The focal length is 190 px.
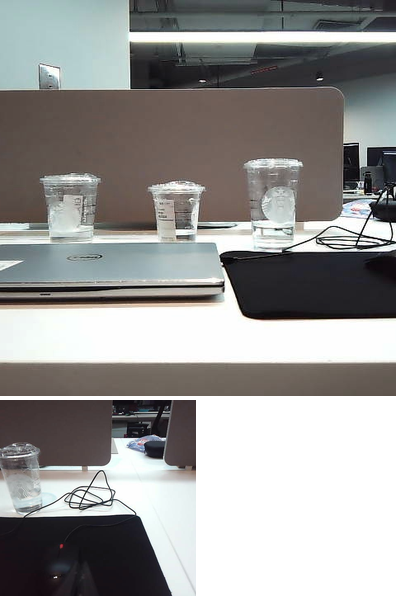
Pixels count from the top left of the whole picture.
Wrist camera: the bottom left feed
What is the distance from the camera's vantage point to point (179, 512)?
1.474 feet

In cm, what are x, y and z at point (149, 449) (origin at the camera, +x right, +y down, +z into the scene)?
(24.1, -22.8, 87.5)

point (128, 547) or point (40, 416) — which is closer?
point (128, 547)

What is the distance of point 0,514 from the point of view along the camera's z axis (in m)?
0.449

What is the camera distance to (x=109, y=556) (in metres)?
0.316

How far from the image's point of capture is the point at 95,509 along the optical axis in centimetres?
46.6

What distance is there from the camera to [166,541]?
0.355m

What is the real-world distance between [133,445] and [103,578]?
2.908 feet

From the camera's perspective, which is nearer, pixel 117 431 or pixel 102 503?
pixel 102 503

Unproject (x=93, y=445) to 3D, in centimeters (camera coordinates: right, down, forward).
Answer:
(-1.9, -19.2, 67.8)

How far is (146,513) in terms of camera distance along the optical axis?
1.467 feet

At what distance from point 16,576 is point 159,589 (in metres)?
0.209

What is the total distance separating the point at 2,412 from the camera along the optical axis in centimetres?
62.6

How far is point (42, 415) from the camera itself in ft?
2.066

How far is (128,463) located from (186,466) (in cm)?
23.2

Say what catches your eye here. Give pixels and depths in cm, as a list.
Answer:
- mouse mat (121, 555): 31.8 cm

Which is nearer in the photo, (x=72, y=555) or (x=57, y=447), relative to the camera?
(x=72, y=555)

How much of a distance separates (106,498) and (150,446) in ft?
1.555
